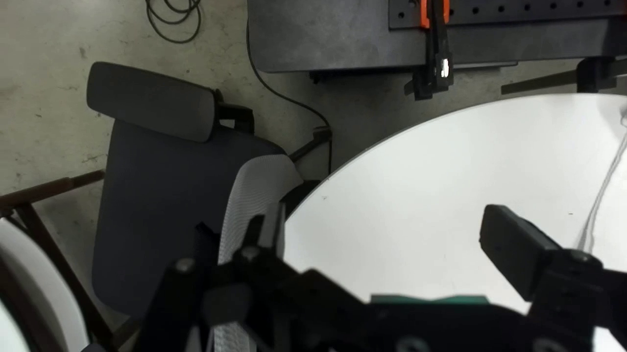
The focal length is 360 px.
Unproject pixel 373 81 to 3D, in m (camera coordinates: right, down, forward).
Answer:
(0.203, -0.333, 1.240)

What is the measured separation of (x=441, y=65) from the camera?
1.208 feet

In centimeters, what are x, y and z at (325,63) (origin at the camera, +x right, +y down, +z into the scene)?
(1.3, -13.4, 42.0)

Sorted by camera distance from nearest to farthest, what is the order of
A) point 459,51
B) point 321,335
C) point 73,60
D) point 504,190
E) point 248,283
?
point 321,335, point 248,283, point 459,51, point 504,190, point 73,60

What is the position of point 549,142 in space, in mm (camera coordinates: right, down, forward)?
(297, -45, 455)

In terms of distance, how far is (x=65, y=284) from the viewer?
2.575 feet

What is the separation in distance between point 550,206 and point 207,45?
121.0cm

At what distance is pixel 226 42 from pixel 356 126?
0.562 meters

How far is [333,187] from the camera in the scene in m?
0.494

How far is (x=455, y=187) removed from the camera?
0.476 meters

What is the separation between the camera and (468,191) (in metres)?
0.475

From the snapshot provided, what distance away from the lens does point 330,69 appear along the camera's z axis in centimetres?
42.1

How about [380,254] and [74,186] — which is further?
[74,186]

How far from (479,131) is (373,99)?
0.818 metres

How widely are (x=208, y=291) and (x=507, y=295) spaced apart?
500 mm

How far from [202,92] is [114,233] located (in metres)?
0.447

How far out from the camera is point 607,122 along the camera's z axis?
17.44 inches

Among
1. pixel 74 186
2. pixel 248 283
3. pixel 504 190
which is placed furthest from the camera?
pixel 74 186

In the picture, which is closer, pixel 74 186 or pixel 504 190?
pixel 504 190

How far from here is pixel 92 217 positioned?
1.475 m

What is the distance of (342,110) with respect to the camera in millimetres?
1272

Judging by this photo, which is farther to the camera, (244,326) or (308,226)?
(308,226)

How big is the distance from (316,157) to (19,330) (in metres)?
0.922
